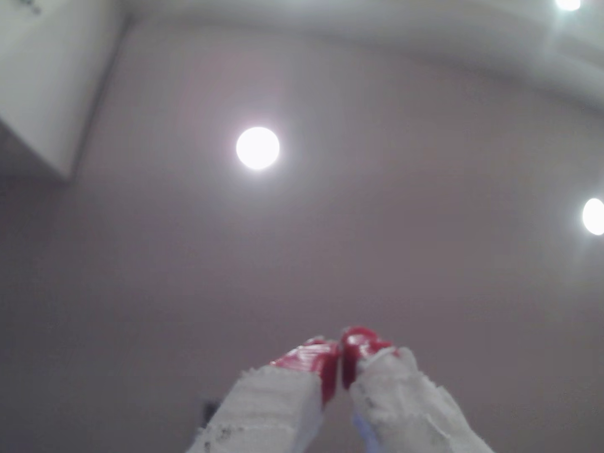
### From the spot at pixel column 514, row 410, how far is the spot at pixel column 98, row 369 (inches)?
Roughly 14.4 in

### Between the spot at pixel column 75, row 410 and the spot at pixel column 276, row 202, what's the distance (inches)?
Roughly 9.8 in

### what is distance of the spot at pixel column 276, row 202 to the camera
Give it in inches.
Roughly 16.7 in

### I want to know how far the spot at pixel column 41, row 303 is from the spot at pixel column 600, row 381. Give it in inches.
Roughly 21.1 in

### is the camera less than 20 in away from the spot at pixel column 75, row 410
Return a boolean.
True

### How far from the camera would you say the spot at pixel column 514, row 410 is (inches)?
Roughly 16.1 in

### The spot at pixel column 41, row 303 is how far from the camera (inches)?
Roughly 15.4 in

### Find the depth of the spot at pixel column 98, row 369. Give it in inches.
Roughly 15.2 in

